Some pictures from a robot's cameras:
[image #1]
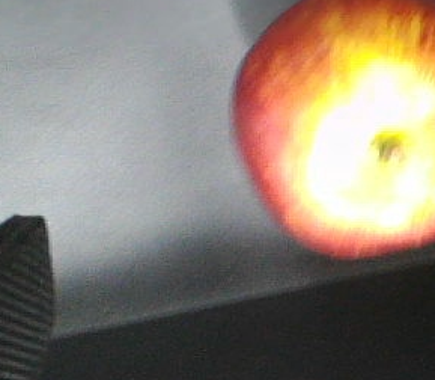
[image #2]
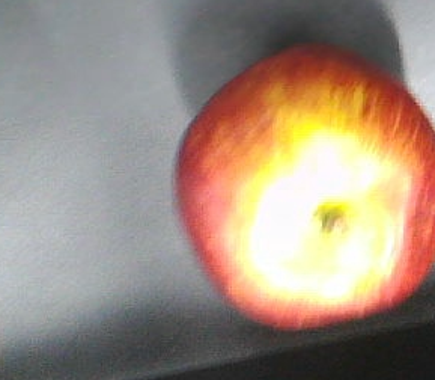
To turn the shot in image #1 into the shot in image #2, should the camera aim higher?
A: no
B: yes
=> B
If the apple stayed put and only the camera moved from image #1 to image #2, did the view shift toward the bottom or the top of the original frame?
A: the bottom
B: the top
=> B
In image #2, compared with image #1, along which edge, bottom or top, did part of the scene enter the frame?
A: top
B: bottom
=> A
